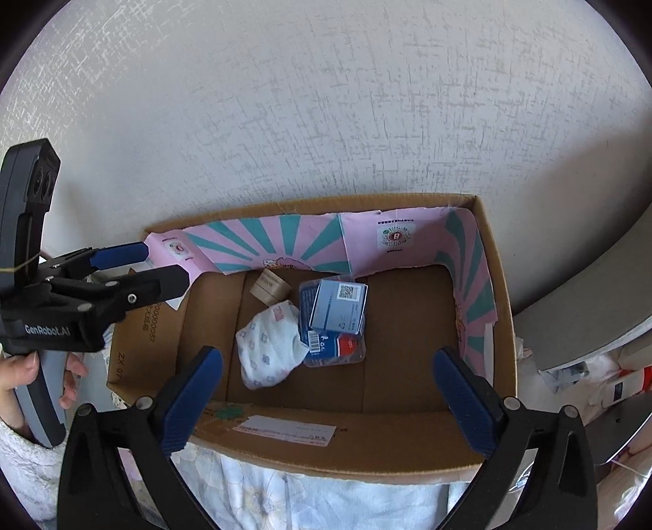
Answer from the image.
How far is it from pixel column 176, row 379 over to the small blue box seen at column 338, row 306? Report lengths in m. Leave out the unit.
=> 0.127
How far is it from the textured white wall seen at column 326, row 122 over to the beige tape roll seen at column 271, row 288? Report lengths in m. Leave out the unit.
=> 0.155
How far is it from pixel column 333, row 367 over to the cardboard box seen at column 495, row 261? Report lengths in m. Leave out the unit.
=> 0.152
